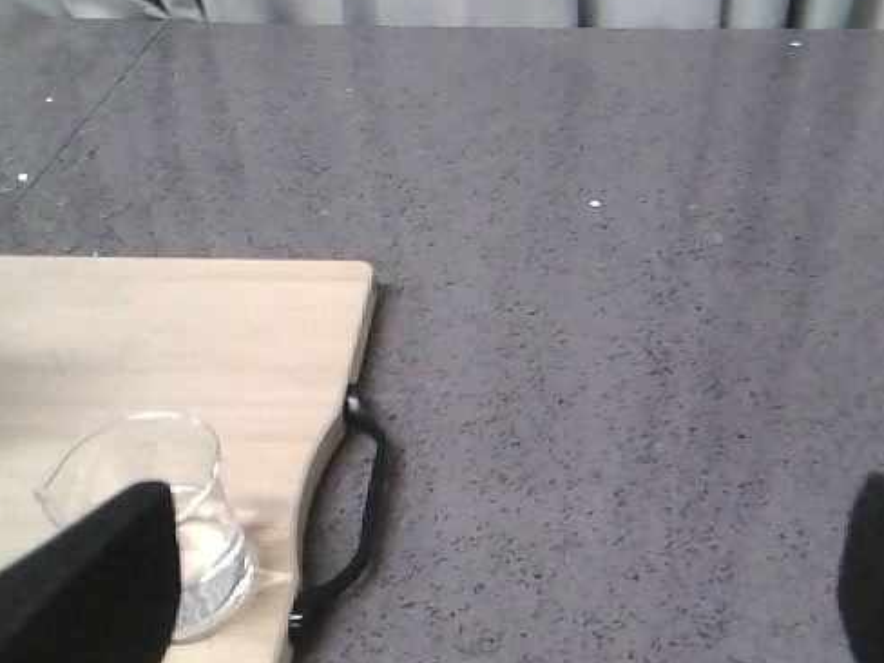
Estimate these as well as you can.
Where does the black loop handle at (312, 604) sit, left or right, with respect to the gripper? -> Left.
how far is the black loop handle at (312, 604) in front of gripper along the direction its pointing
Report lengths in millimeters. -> Roughly 144 millimeters.
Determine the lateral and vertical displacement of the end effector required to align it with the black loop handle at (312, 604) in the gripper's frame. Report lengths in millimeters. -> 70 millimeters left; 128 millimeters down.
